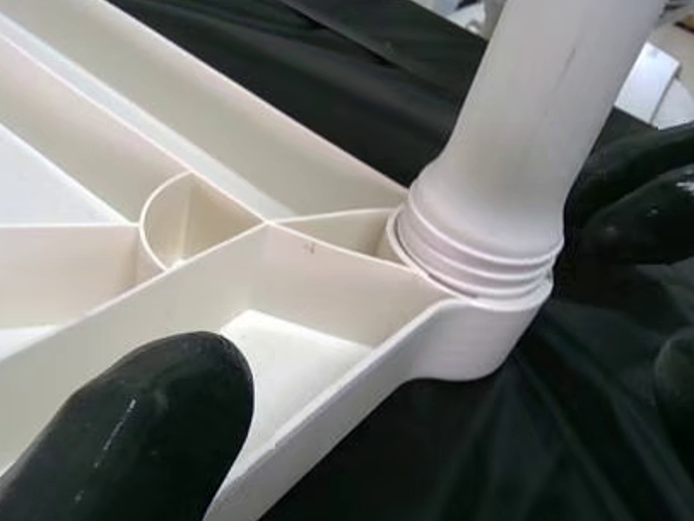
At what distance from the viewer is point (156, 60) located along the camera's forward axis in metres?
0.292

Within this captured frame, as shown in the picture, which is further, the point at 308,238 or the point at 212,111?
the point at 212,111

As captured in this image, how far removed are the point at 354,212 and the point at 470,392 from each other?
66 mm

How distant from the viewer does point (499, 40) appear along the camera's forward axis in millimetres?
191

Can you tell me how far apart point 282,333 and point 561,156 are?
9.5cm

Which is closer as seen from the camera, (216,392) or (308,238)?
(216,392)

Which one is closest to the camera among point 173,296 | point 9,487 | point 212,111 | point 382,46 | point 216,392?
point 9,487

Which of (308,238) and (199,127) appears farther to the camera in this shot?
(199,127)

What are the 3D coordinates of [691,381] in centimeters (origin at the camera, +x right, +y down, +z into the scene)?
(4.3, 1.5, 8.4)

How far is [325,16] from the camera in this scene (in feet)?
1.529

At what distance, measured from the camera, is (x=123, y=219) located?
23.4 centimetres

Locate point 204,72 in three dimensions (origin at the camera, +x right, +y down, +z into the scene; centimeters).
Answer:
(-5.6, -7.3, 28.4)

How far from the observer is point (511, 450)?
19.7 cm

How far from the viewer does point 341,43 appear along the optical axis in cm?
43.9

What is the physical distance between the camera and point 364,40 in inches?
17.72

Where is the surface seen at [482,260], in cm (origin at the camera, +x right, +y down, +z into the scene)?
(4.0, 0.0, 20.3)

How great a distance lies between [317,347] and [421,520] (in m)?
0.061

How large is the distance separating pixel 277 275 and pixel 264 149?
7.9cm

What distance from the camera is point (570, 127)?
0.188 meters

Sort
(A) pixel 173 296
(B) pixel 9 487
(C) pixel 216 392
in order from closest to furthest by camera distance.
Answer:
(B) pixel 9 487, (C) pixel 216 392, (A) pixel 173 296

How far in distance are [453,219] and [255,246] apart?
0.058 m

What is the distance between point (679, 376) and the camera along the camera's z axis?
0.086m
